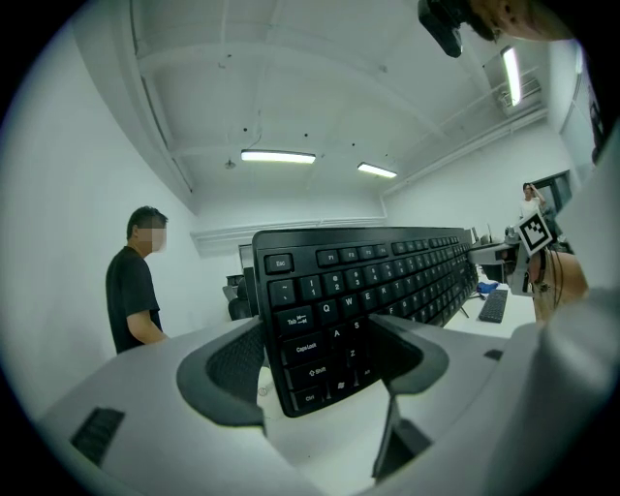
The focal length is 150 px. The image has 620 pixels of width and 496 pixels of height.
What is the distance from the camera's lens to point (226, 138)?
1871 mm

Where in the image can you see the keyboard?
(320, 330)

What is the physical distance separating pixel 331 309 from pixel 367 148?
370.9cm

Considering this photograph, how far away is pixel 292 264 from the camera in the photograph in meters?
0.10

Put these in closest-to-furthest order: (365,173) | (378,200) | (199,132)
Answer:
(199,132)
(365,173)
(378,200)

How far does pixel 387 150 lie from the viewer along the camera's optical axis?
9.309 feet

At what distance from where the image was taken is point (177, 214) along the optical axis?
1.81m

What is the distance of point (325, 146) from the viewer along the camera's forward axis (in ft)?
8.59

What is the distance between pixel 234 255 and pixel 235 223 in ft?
2.41

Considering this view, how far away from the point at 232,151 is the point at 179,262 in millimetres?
1980

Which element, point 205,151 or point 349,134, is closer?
point 205,151

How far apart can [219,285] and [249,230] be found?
1.42 metres

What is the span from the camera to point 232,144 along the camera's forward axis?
6.383 feet

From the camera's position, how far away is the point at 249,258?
331.4 cm

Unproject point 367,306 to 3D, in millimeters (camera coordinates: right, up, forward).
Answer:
(44, -47, 105)

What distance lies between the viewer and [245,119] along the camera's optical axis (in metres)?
1.71

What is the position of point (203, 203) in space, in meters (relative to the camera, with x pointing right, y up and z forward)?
(-2.396, 0.948, 2.737)

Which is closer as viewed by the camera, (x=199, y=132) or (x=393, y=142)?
(x=199, y=132)
